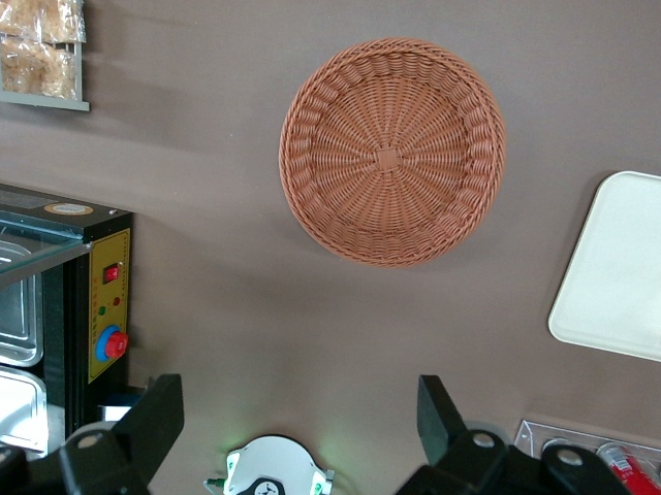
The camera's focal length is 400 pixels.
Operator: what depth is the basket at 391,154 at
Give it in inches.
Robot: I'd estimate 22.0 in.
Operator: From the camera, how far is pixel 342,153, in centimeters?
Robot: I'd say 56.8 cm.
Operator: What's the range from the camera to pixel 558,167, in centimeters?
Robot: Looks like 55.6 cm.
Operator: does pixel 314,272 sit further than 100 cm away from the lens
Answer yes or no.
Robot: No.
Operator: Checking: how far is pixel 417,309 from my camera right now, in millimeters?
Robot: 638 mm.
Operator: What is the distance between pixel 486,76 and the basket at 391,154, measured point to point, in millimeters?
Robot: ~160 mm
